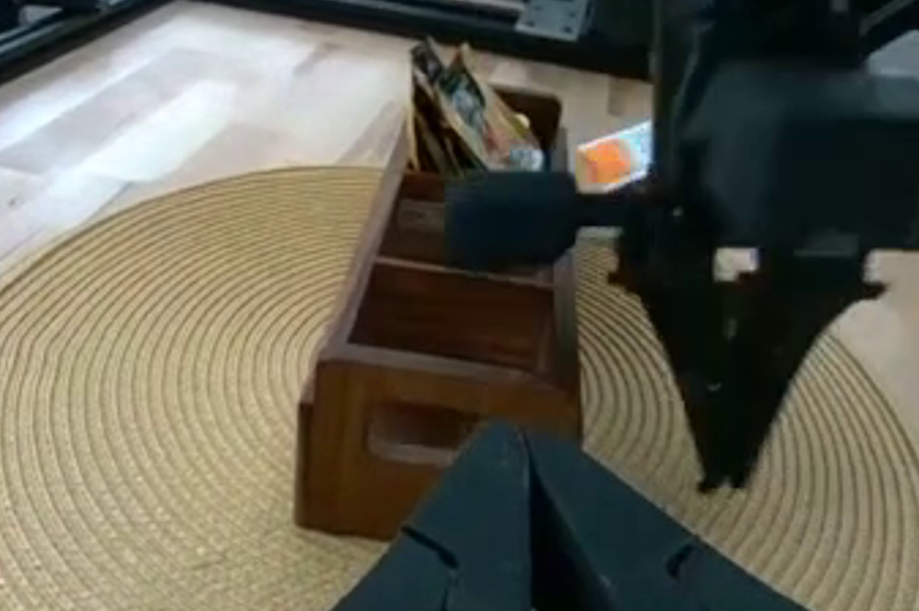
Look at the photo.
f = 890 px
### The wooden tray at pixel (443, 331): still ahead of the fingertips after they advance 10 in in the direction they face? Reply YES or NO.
NO

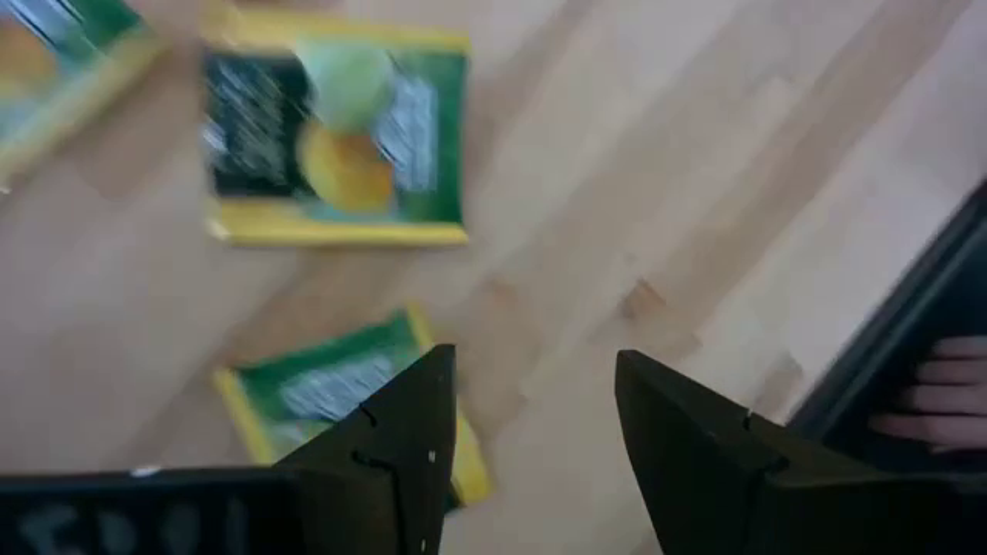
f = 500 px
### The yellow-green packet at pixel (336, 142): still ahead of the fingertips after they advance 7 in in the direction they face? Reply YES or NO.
NO

